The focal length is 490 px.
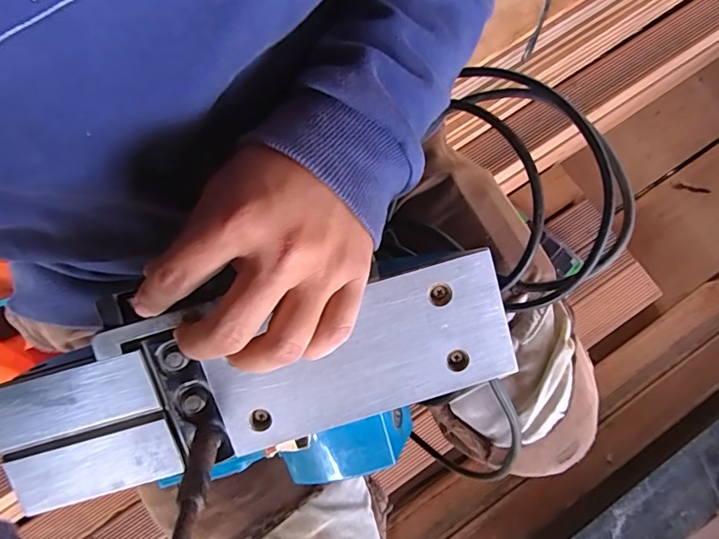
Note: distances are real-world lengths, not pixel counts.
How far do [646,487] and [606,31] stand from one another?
696 mm

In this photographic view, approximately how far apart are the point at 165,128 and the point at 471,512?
0.74m

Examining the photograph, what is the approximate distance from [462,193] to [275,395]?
20.2 centimetres

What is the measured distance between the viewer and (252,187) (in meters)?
0.22

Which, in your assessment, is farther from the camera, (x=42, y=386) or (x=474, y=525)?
(x=474, y=525)

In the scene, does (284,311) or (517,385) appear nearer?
(284,311)

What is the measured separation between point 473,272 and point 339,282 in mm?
76

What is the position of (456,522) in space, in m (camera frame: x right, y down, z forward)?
(0.155, 0.397, 0.768)

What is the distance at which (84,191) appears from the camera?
0.26 m

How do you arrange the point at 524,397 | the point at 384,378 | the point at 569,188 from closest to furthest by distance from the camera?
1. the point at 384,378
2. the point at 524,397
3. the point at 569,188

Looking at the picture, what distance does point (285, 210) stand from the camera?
0.22 meters

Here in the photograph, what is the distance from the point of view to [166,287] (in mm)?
230

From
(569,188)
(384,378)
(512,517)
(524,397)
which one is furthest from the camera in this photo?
(569,188)

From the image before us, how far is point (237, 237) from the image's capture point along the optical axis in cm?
21.7

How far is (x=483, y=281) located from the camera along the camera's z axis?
0.864 feet

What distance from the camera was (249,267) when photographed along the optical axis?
223 millimetres

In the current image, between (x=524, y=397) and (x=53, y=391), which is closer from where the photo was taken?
(x=53, y=391)

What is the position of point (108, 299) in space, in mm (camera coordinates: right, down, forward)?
(-131, 15, 270)

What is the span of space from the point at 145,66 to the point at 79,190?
77 mm

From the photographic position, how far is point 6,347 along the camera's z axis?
52.5 cm

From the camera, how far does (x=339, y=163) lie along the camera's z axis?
0.24 metres

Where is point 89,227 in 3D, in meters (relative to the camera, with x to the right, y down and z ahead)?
(-0.159, -0.025, 0.303)

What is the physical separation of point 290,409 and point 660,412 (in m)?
0.72
